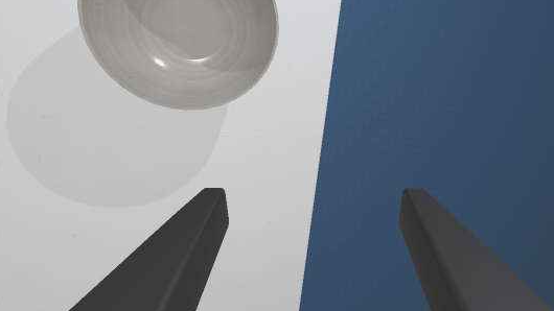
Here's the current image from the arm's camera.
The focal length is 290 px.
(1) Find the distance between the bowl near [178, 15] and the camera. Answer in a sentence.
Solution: From where the picture was taken, the bowl near [178, 15] is about 14.2 in away.
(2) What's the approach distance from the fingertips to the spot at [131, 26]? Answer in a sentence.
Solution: Only counting the approach direction, the spot at [131, 26] is forward of the fingertip plane by 10.4 in.
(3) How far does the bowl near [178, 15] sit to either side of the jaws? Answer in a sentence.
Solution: The horizontal offset in the image from the tool tip to the bowl near [178, 15] is 6.7 in left.
